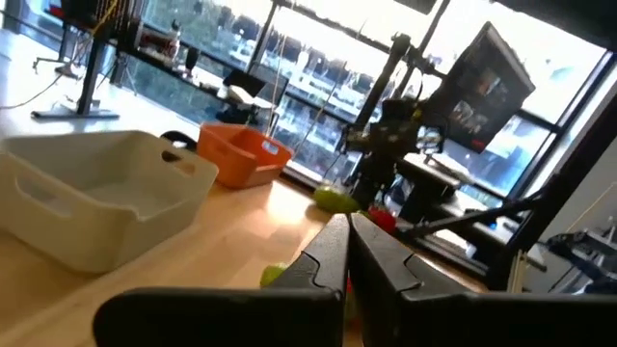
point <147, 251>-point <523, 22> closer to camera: point <147, 251>
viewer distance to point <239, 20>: 10 ft
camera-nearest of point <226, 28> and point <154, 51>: point <154, 51>
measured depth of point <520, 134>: 10 ft
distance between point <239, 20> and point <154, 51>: 4 ft
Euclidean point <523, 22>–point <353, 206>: 10 ft
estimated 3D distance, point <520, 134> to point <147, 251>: 11 ft
